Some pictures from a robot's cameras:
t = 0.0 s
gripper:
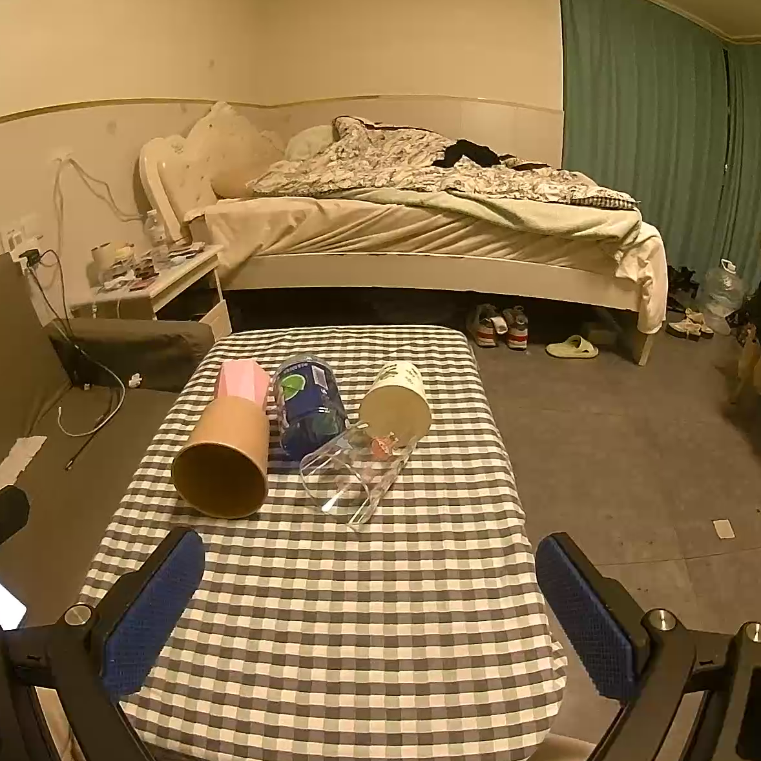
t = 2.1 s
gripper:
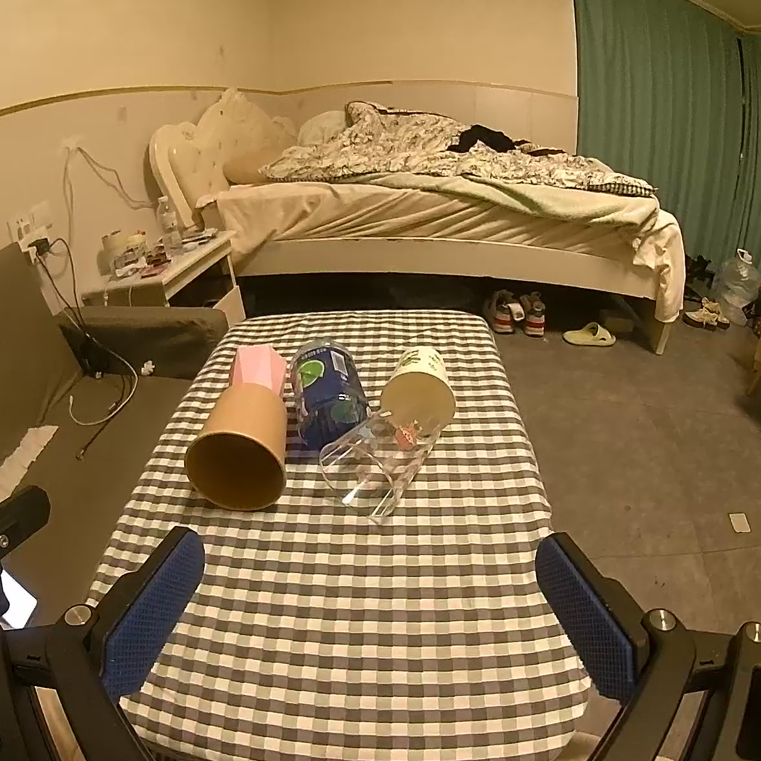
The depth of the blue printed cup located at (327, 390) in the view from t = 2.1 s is 14.0 inches.
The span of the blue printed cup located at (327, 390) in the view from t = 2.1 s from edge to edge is 2.5 inches.
